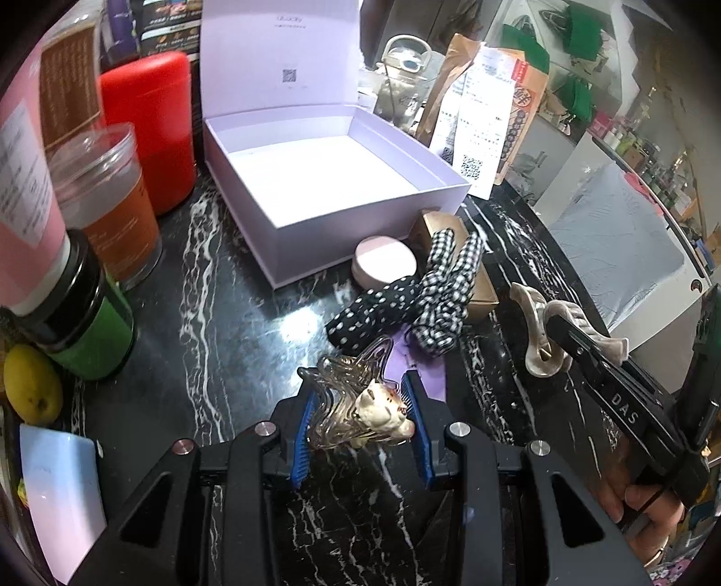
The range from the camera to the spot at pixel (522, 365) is 22.0 centimetres.
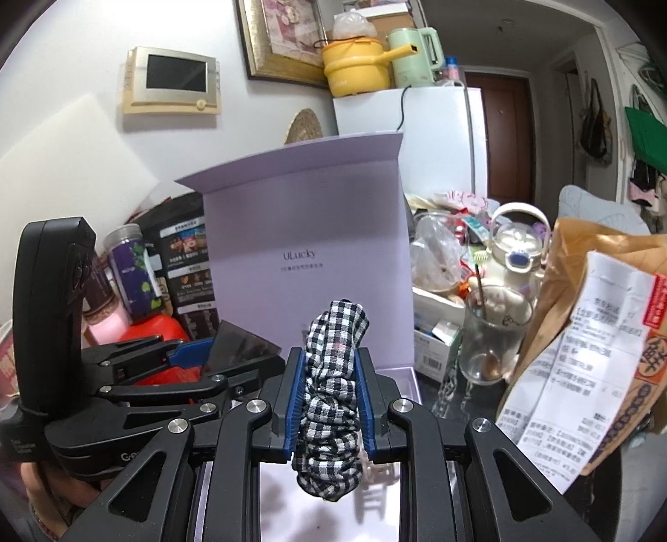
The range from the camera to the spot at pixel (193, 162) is 46.3 centimetres.
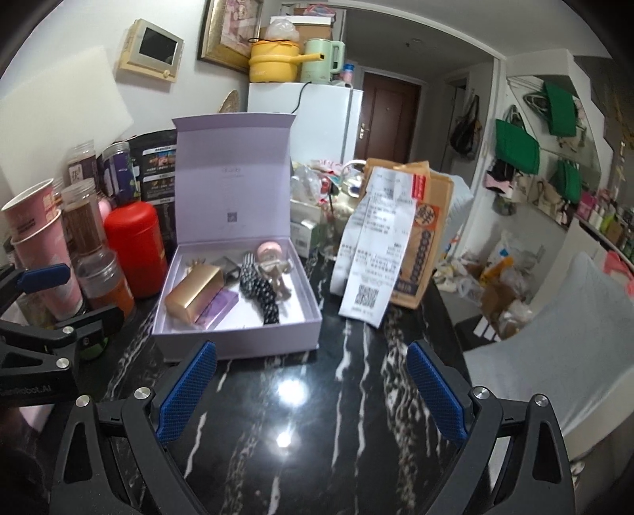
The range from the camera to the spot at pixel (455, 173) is 199.4 centimetres.
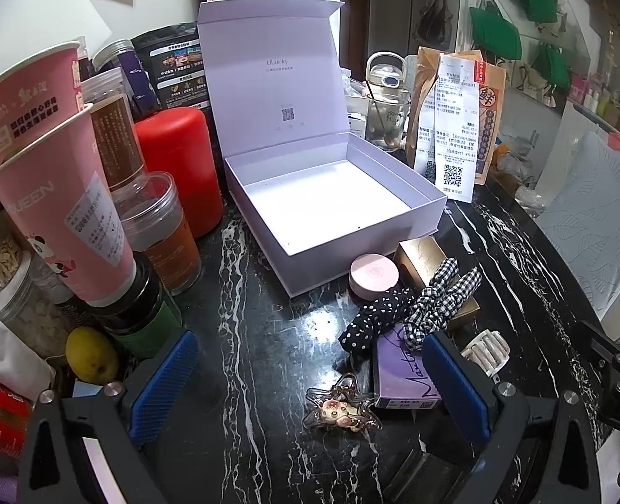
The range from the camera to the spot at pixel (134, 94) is 23.0 centimetres.
